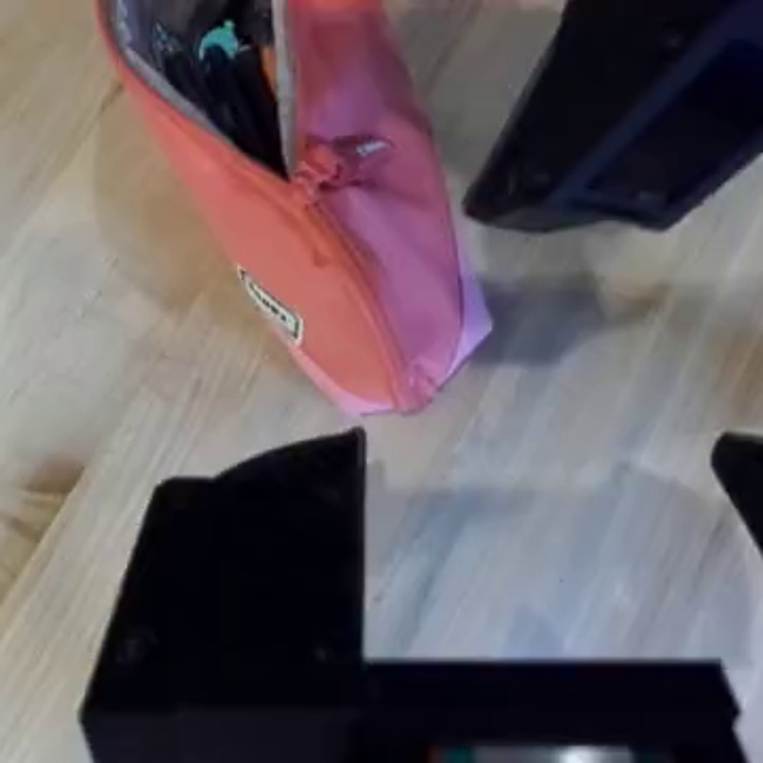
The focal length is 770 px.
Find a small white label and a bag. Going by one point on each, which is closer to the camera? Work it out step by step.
Small white label: pixel (285, 318), depth ≈ 31.1 cm
Bag: pixel (327, 215), depth ≈ 26.3 cm
Compare the depths: 26.3 < 31.1
Answer: bag
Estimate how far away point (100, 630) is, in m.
0.323
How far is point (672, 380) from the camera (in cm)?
33.6
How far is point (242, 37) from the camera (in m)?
0.348
